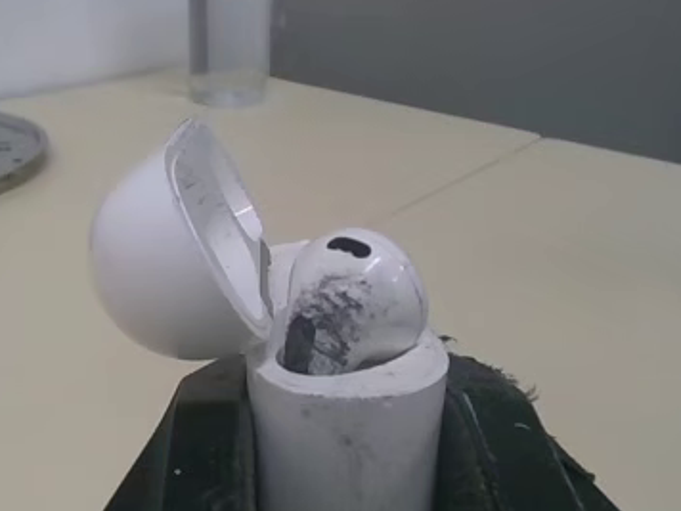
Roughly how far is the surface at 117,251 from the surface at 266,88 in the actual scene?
roughly 69.1 cm

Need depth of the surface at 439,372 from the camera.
roughly 7.4 cm

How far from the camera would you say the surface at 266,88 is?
roughly 74.2 cm

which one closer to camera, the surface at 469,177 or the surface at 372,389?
the surface at 372,389

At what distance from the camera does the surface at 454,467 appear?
roughly 7.3 cm

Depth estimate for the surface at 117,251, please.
roughly 7.2 cm

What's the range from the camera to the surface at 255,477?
roughly 7.6 cm

